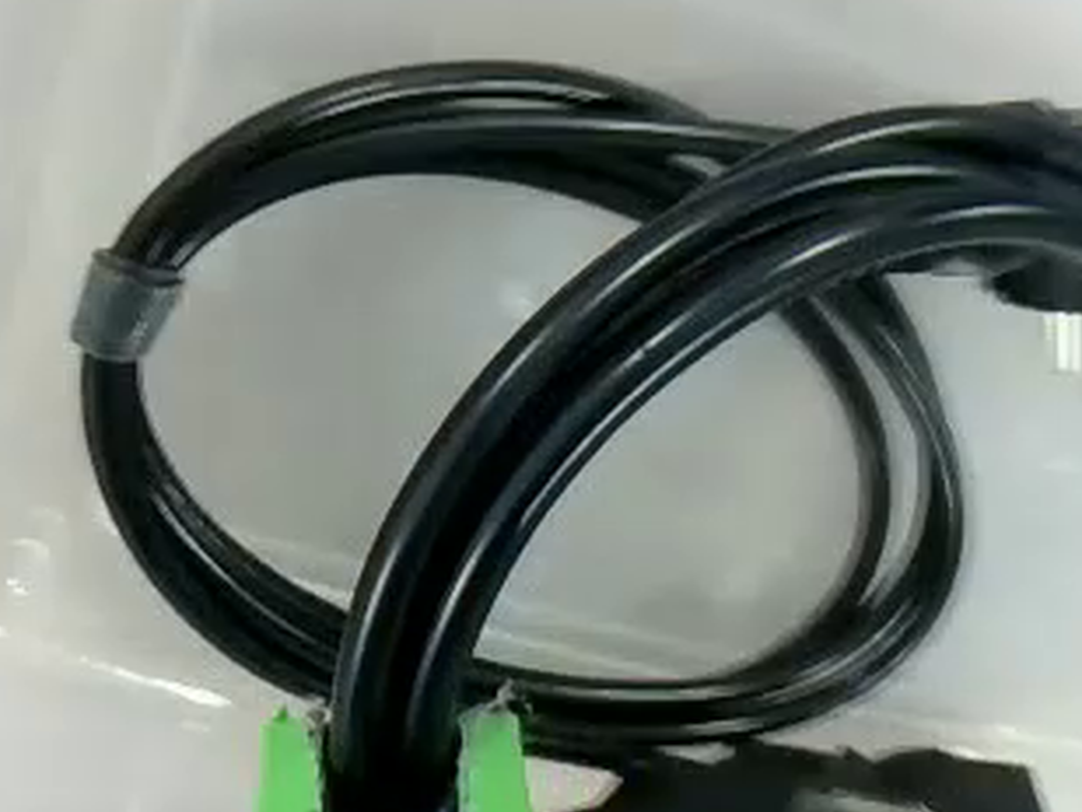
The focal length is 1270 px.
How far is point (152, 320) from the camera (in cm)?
18.9
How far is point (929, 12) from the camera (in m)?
0.203
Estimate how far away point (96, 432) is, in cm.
19.3
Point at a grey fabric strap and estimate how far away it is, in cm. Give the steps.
Position in the image: (131, 295)
Edges: (108, 357), (138, 264)
Apparent span = √((138 - 108)² + (357 - 264)²) = 98 px
True span ≈ 1.5 cm
Depth = focal length × true span / apparent span = 1270 × 1.5 / 98 = 19.4 cm
